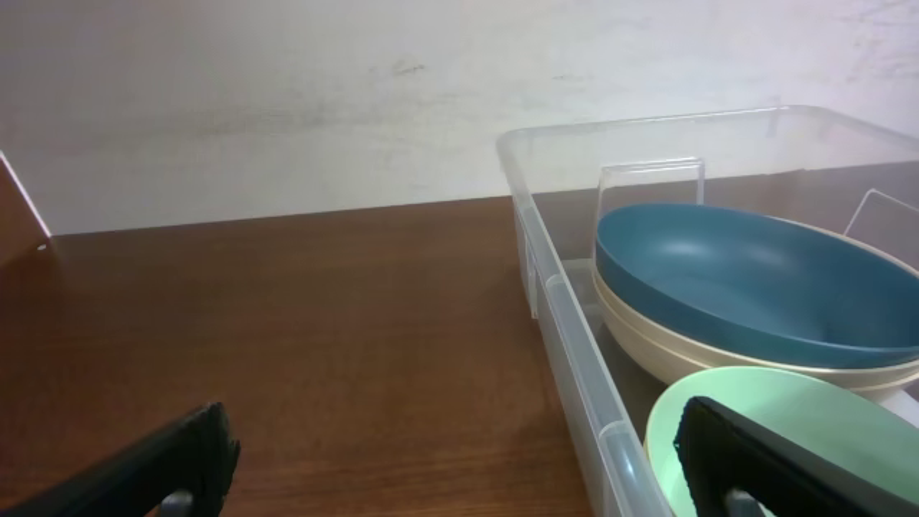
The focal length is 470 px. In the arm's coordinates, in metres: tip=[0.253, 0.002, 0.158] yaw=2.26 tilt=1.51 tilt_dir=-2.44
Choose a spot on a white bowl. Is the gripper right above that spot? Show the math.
White bowl: pixel (665, 352)
Spot straight below the gripper: below the picture
Error right in the picture: about 0.110 m
Error up in the picture: about 0.141 m
Picture right, in the arm's axes = (cos(yaw), sin(yaw)) = (cos(2.26), sin(2.26)) = (-0.636, 0.772)
Picture up, in the arm's axes = (-sin(yaw), cos(yaw)) = (-0.772, -0.636)
Move = error right * picture right + error up * picture up = 0.110 * (-0.636, 0.772) + 0.141 * (-0.772, -0.636) = (-0.179, -0.005) m
Target = tip + move = (0.253, 0.002) + (-0.179, -0.005) = (0.074, -0.003) m
Length of the move = sqrt((-0.179)^2 + (-0.005)^2) = 0.179 m
Lined up (within 0.02 m)? 0.179 >= 0.02, so no
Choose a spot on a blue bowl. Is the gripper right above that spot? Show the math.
Blue bowl: pixel (751, 282)
Spot straight below the gripper: below the picture
Error right in the picture: about 0.219 m
Error up in the picture: about 0.246 m
Picture right, in the arm's axes = (cos(yaw), sin(yaw)) = (cos(2.26), sin(2.26)) = (-0.636, 0.772)
Picture up, in the arm's axes = (-sin(yaw), cos(yaw)) = (-0.772, -0.636)
Move = error right * picture right + error up * picture up = 0.219 * (-0.636, 0.772) + 0.246 * (-0.772, -0.636) = (-0.329, 0.013) m
Target = tip + move = (0.253, 0.002) + (-0.329, 0.013) = (-0.076, 0.015) m
Length of the move = sqrt((-0.329)^2 + 0.013^2) = 0.329 m
Lined up (within 0.02 m)? 0.329 >= 0.02, so no
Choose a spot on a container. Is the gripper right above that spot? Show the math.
Container: pixel (799, 164)
Spot straight below the gripper: below the picture
Error right in the picture: about 0.290 m
Error up in the picture: about 0.330 m
Picture right, in the arm's axes = (cos(yaw), sin(yaw)) = (cos(2.26), sin(2.26)) = (-0.636, 0.772)
Picture up, in the arm's axes = (-sin(yaw), cos(yaw)) = (-0.772, -0.636)
Move = error right * picture right + error up * picture up = 0.290 * (-0.636, 0.772) + 0.330 * (-0.772, -0.636) = (-0.439, 0.014) m
Target = tip + move = (0.253, 0.002) + (-0.439, 0.014) = (-0.186, 0.016) m
Length of the move = sqrt((-0.439)^2 + 0.014^2) = 0.439 m
Lined up (within 0.02 m)? 0.439 >= 0.02, so no
